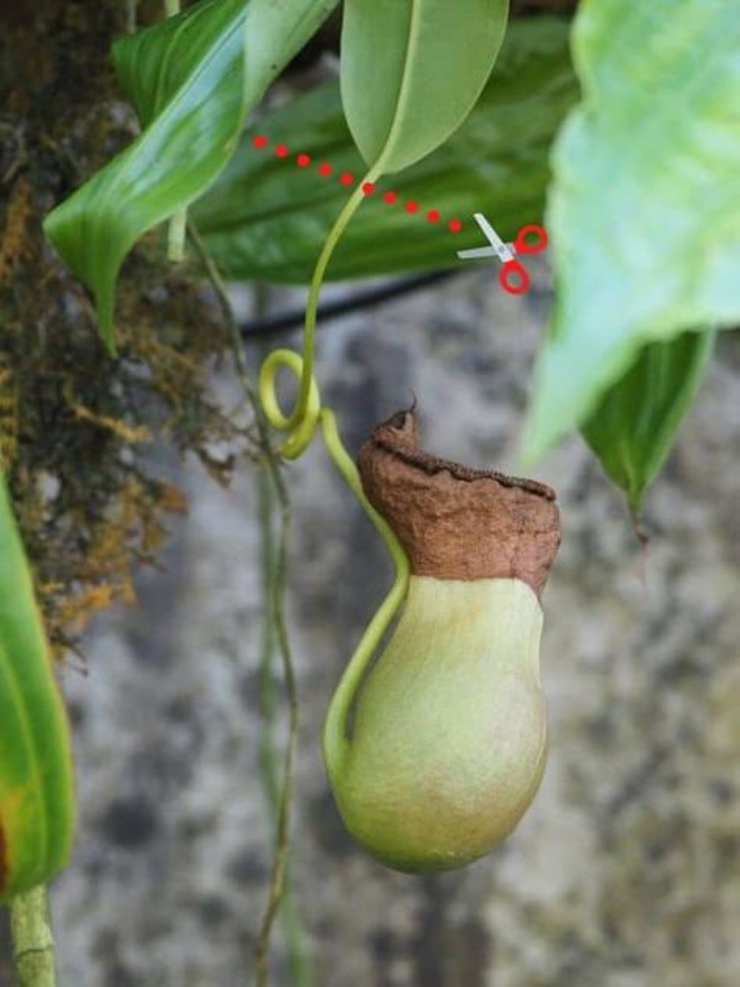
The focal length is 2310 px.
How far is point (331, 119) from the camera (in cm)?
69.3
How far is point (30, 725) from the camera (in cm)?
40.7
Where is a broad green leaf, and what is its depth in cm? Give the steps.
Position in the image: (450, 180)
Edge pixels: (206, 245), (575, 99)
Size in pixels = sqrt((575 - 206)^2 + (245 - 99)^2) = 397 px
True size ≈ 11.7 cm
Depth = focal length * true size / size in pixels = 2310 * 11.7 / 397 = 68.1 cm
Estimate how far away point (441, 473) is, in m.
0.470
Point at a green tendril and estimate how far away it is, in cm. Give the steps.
Position in the image: (344, 464)
Edge pixels: (334, 769), (367, 174)
Size in pixels = sqrt((367 - 334)^2 + (769 - 174)^2) = 596 px
True size ≈ 12.7 cm
Depth = focal length * true size / size in pixels = 2310 * 12.7 / 596 = 49.2 cm
